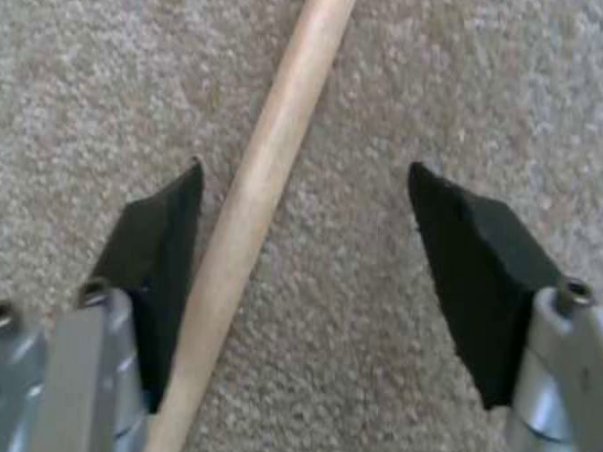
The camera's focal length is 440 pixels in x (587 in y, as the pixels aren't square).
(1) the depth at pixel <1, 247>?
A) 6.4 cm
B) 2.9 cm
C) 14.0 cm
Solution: C
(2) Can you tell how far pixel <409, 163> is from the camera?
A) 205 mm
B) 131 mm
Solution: B
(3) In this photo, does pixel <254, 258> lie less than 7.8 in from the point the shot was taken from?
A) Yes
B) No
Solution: A
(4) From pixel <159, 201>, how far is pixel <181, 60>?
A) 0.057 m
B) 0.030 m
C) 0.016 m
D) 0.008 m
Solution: A
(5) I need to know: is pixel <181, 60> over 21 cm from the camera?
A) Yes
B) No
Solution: B
